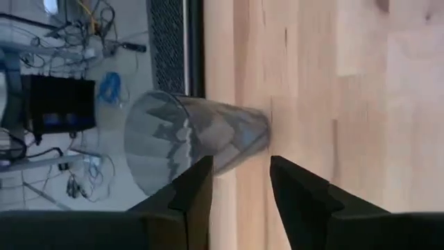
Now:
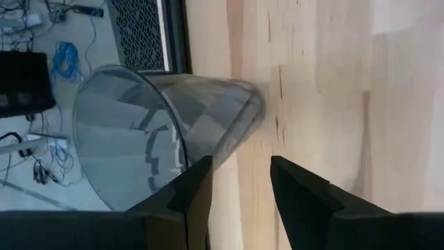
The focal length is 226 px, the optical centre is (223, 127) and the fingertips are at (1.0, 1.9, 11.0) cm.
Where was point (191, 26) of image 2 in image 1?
[207, 64]
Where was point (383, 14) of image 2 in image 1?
[344, 61]
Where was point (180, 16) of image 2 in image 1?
[200, 57]
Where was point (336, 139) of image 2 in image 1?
[314, 160]
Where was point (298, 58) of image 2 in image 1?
[285, 91]
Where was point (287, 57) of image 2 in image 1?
[277, 90]
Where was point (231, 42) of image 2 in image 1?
[236, 77]
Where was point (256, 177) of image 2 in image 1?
[251, 196]
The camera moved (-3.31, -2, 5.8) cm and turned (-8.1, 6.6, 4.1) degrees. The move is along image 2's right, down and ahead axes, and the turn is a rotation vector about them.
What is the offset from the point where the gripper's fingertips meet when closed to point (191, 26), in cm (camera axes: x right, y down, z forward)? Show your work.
Match in image 1: (207, 64)
Lens distortion: small
Without the rotation = (207, 64) rotated by (8.1, -6.6, -4.1) degrees = (173, 29)
Shift in x = 173 - 191 = -18 px
Pixels from centre = 173 - 223 = -50 px
Depth = (focal length · move right - pixels from centre · move ahead) / shift = (226 · (-3.31) - (-50) · 5.8) / (-18) = (-748.06 - (-290)) / (-18) = -458.06 / (-18) = 25.4 cm
Right of the camera = (x - centre x) · depth / focal length = (191 - 223) · 25.4 / 226 = -3.6 cm
Down from the camera = (y - centre y) · depth / focal length = (26 - 127) · 25.4 / 226 = -11.4 cm
Offset = (right, down, depth) - fingertips = (-3.6, -11.4, 25.4) - (1.0, 1.9, 11.0) = (-4.6, -13.3, 14.4) cm
Between the fingers? no
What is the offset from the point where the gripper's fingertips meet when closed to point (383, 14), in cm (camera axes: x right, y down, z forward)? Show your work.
Match in image 1: (344, 61)
Lens distortion: small
Without the rotation = (344, 61) rotated by (8.1, -6.6, -4.1) degrees = (312, 21)
Shift in x = 312 - 383 = -71 px
Pixels from centre = 312 - 223 = 89 px
Depth = (focal length · move right - pixels from centre · move ahead) / shift = (226 · (-3.31) - 89 · 5.8) / (-71) = (-748.06 - 516.2) / (-71) = -1264.26 / (-71) = 17.8 cm
Right of the camera ≈ 12.8 cm
Down from the camera ≈ -9.1 cm
Offset = (right, down, depth) - fingertips = (12.8, -9.1, 17.8) - (1.0, 1.9, 11.0) = (11.8, -11.0, 6.8) cm
Between the fingers? no
